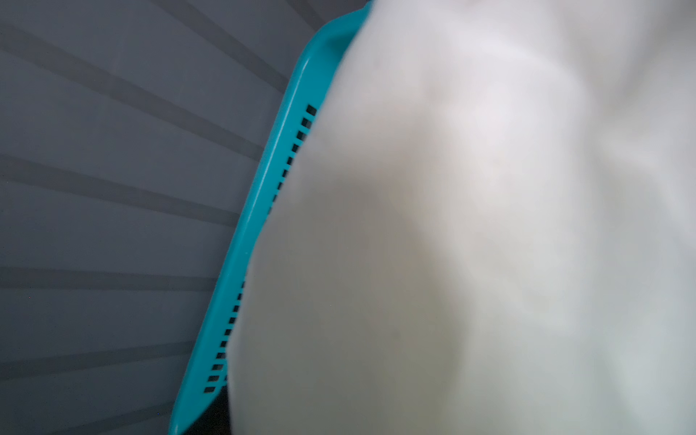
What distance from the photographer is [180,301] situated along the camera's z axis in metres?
0.195

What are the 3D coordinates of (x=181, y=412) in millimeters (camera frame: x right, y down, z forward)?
(-141, 155, 205)

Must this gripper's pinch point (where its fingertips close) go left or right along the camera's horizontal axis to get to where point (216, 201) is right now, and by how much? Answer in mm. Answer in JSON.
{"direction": "left", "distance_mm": 102}

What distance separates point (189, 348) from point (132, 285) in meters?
0.076

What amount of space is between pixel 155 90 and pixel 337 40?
0.117 m

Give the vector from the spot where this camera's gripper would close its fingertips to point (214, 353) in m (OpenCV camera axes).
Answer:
(-0.113, 0.058, 0.110)

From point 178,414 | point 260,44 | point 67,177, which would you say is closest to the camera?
point 67,177

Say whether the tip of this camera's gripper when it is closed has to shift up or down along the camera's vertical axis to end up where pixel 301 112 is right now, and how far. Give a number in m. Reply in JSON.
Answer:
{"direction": "up", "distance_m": 0.126}

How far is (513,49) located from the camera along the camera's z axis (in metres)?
0.054

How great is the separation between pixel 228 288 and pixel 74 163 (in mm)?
116

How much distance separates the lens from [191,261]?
19.1 centimetres

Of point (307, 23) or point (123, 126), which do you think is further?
point (307, 23)

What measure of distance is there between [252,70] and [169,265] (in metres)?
0.149

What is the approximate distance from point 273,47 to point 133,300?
200mm

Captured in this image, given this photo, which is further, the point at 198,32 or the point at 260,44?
the point at 260,44

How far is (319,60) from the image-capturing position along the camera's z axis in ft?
0.586

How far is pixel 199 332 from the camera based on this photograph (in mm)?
198

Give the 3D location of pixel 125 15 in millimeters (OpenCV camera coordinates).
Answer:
(-120, -102, 131)

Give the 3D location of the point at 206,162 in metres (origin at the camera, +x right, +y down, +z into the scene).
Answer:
(-0.102, -0.036, 0.176)

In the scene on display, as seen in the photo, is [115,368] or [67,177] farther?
[115,368]

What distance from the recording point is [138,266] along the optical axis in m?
0.169

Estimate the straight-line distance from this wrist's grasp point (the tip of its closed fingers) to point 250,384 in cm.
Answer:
4.6

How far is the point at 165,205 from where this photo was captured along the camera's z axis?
16.8 cm

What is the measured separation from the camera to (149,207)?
16.3 cm

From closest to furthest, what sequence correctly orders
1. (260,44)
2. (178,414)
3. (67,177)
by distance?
(67,177) → (260,44) → (178,414)

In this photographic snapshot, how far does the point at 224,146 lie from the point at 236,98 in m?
0.033

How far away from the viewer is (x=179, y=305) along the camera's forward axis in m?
0.196
